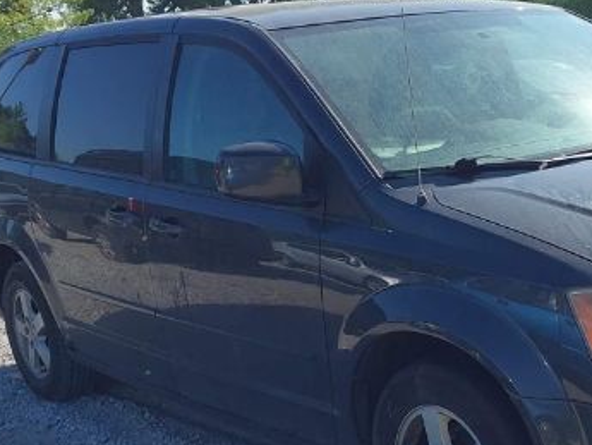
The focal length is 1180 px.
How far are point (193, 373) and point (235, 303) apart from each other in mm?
534

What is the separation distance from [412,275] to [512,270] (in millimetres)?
404

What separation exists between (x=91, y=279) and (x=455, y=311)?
103 inches

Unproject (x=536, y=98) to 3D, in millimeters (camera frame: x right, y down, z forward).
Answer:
(917, -475, 4475)

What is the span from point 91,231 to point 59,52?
1.13 meters

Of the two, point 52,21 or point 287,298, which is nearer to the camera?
point 287,298

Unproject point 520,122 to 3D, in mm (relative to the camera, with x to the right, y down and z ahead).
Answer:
(827, -369, 4315)

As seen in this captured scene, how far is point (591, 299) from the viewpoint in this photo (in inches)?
126

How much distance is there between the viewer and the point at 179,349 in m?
5.01

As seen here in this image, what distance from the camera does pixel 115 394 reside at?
660 cm

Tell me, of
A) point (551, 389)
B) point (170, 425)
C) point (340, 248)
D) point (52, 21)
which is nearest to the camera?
point (551, 389)

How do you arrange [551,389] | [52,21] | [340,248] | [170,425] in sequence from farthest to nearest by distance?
[52,21] > [170,425] > [340,248] > [551,389]

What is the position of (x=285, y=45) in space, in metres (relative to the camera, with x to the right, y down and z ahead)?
(-0.03, -0.66, 4.51)

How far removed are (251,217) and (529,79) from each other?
3.95ft

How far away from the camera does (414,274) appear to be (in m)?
3.70

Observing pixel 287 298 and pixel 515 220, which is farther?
pixel 287 298

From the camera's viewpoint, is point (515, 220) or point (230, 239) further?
point (230, 239)

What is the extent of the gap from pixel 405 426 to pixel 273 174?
3.15 ft

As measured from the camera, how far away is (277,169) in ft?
13.2

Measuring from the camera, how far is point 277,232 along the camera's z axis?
430cm

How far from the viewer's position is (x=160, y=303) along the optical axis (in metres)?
5.08

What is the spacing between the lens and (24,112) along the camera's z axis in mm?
6499

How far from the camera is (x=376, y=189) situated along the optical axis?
3.93m
